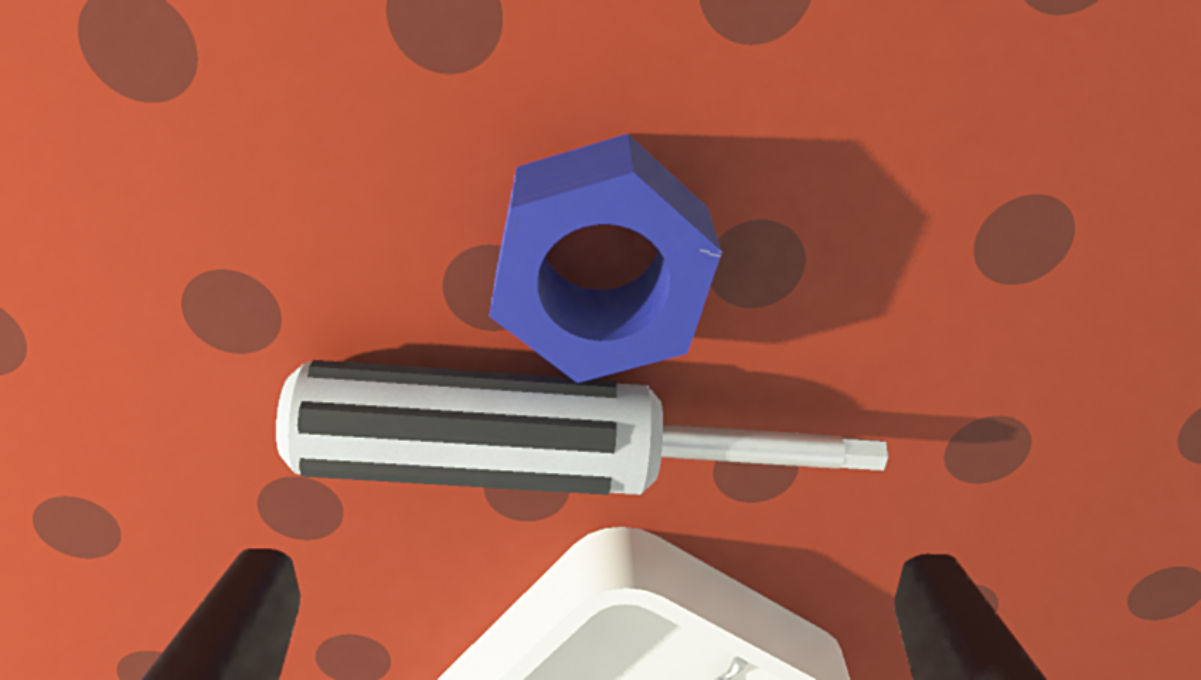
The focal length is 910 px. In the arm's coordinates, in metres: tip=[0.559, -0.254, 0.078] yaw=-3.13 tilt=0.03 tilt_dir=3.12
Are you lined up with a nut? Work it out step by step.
Nut: at (619, 313)
Where the gripper would land: (587, 255)
Error right in the image ≈ 0.006 m
Error up in the image ≈ -0.007 m
Image right, in the arm's axes = (cos(yaw), sin(yaw)) = (cos(-3.13), sin(-3.13)) = (-1.000, -0.012)
Image up, in the arm's axes = (-sin(yaw), cos(yaw)) = (0.012, -1.000)
Move = error right × image right + error up × image up = 0.006 × (-1.000, -0.012) + (-0.007) × (0.012, -1.000) = (-0.006, 0.007) m
Target = tip + move = (0.559, -0.254) + (-0.006, 0.007) = (0.553, -0.247) m
Distance to move = √((-0.006)² + 0.007²) = 0.009 m
Lined up (within 0.02 m)? 0.009 < 0.02, so yes
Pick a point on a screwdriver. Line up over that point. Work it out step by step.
Screwdriver: at (513, 431)
Where the gripper would land: (587, 255)
Error right in the image ≈ -0.015 m
Error up in the image ≈ -0.027 m
Image right, in the arm's axes = (cos(yaw), sin(yaw)) = (cos(-3.13), sin(-3.13)) = (-1.000, -0.012)
Image up, in the arm's axes = (-sin(yaw), cos(yaw)) = (0.012, -1.000)
Move = error right × image right + error up × image up = -0.015 × (-1.000, -0.012) + (-0.027) × (0.012, -1.000) = (0.015, 0.027) m
Target = tip + move = (0.559, -0.254) + (0.015, 0.027) = (0.574, -0.227) m
Distance to move = √(0.015² + 0.027²) = 0.031 m
Lined up before the move (within 0.02 m)? 0.031 ≥ 0.02, so no
